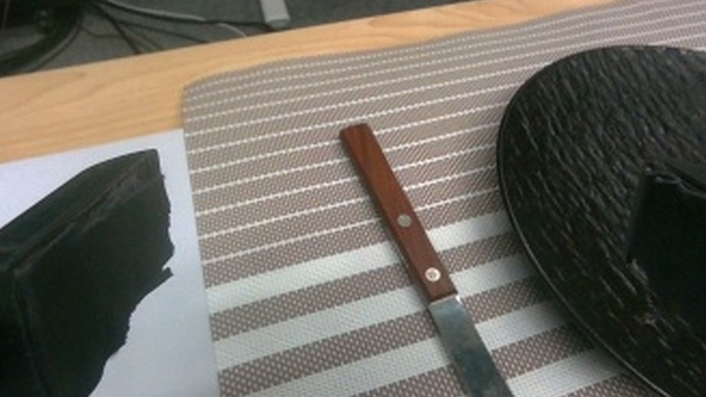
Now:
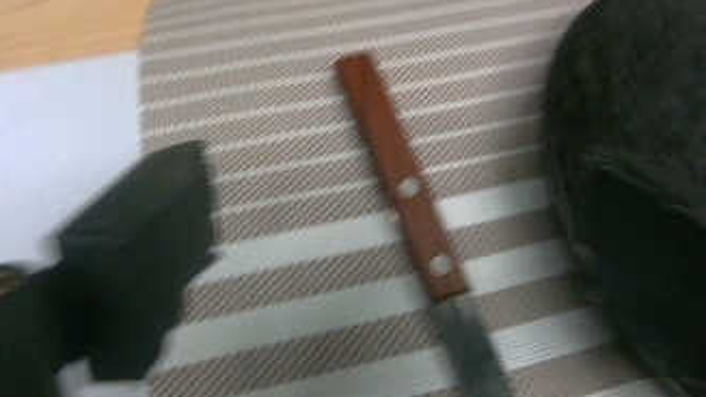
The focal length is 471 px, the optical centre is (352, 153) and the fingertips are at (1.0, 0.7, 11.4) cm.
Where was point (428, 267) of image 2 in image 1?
[424, 276]
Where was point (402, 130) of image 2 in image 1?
[397, 179]
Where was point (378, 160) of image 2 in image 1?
[379, 203]
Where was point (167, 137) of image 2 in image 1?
[212, 193]
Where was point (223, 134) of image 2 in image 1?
[256, 189]
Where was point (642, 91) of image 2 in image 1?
[566, 144]
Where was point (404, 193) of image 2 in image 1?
[402, 223]
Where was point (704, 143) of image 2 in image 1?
[616, 178]
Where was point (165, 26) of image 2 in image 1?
[200, 109]
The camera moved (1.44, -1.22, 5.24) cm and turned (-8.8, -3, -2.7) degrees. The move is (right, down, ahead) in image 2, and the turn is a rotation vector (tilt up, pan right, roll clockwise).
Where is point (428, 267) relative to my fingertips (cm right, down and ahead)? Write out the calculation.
Match in image 1: (424, 276)
Lens distortion: small
Corrected for the turn = (424, 276) rotated by (8.8, 3, 2.7) degrees = (443, 206)
Shift in y = 206 − 267 = -61 px
Pixels from centre = 206 − 153 = 53 px
Depth = (focal length × move down − pixels from centre × move ahead) ÷ shift = (471 × (-1.22) − 53 × 5.24) ÷ (-61) = (-574.62 − 277.72) ÷ (-61) = -852.34 ÷ (-61) = 14.0 cm
Right of the camera = (x − centre x) × depth ÷ focal length = (428 − 352) × 14.0 ÷ 471 = 2.3 cm
Down from the camera = (y − centre y) × depth ÷ focal length = (267 − 153) × 14.0 ÷ 471 = 3.4 cm
From the fingertips = (right, down, depth) − fingertips = (2.3, 3.4, 14.0) − (1.0, 0.7, 11.4) = (1.3, 2.7, 2.6) cm
Would closing now pinch that exact spot? no
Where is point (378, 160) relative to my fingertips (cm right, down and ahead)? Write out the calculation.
Match in image 1: (379, 203)
Lens distortion: small
Corrected for the turn = (379, 203) rotated by (8.8, 3, 2.7) degrees = (403, 132)
Shift in y = 132 − 160 = -28 px
Pixels from centre = 132 − 153 = -21 px
Depth = (focal length × move down − pixels from centre × move ahead) ÷ shift = (471 × (-1.22) − (-21) × 5.24) ÷ (-28) = (-574.62 − (-110.04)) ÷ (-28) = -464.58 ÷ (-28) = 16.6 cm
Right of the camera = (x − centre x) × depth ÷ focal length = (378 − 352) × 16.6 ÷ 471 = 0.9 cm
Down from the camera = (y − centre y) × depth ÷ focal length = (160 − 153) × 16.6 ÷ 471 = 0.2 cm
From the fingertips = (right, down, depth) − fingertips = (0.9, 0.2, 16.6) − (1.0, 0.7, 11.4) = (-0.1, -0.5, 5.2) cm
Would closing now pinch that exact spot? no
